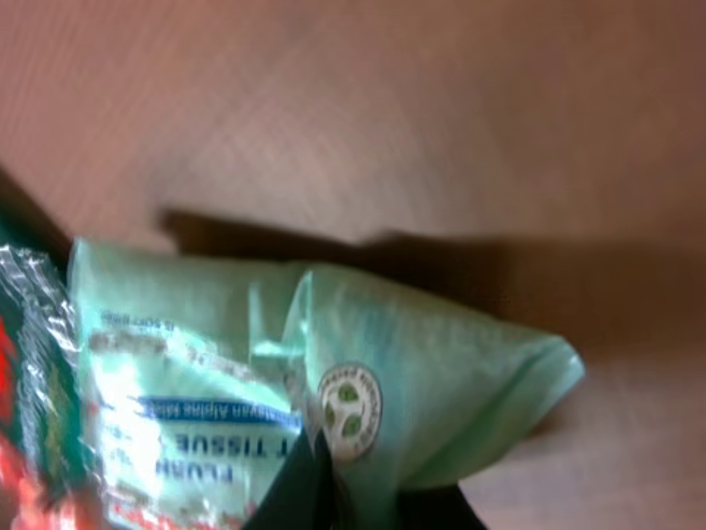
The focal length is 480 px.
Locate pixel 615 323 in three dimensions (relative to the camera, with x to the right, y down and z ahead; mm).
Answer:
(47, 10, 83)

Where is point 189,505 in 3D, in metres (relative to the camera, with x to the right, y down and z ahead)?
(-0.036, 0.053, 0.106)

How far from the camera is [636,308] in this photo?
8.0 centimetres

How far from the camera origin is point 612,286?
81mm

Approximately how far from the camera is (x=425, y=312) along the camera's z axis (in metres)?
0.079

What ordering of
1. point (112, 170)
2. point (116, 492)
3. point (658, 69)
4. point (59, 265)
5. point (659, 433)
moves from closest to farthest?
point (658, 69), point (659, 433), point (116, 492), point (112, 170), point (59, 265)

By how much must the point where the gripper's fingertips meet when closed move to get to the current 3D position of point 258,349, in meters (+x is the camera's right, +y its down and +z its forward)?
(-0.022, -0.018, -0.001)

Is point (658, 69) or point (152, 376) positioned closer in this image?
point (658, 69)

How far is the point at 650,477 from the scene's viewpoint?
0.297ft

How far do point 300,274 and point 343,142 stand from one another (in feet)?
0.092

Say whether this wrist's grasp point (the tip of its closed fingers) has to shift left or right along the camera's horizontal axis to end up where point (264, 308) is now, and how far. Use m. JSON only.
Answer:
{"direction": "left", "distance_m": 0.020}

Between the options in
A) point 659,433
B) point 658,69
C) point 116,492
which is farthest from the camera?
point 116,492

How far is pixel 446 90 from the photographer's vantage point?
0.082 metres

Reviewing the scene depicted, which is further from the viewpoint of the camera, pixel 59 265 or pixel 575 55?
pixel 59 265

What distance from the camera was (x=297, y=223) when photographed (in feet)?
0.363

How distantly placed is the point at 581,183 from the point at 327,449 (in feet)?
0.196

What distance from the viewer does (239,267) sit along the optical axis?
0.326 ft

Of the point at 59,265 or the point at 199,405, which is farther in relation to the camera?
the point at 59,265

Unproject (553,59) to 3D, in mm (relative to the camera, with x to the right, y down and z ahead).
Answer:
(31, -32, 72)

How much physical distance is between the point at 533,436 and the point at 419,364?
44mm

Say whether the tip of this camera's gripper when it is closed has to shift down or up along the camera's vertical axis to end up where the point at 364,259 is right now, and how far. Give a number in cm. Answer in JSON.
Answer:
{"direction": "up", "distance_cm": 3.6}

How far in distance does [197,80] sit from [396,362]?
0.259 feet

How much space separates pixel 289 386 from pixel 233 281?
0.024 metres

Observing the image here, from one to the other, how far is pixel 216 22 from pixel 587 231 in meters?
0.085

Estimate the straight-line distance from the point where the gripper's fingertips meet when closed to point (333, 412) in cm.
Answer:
2.4

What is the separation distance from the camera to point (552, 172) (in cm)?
7.9

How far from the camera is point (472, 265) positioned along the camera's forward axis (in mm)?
93
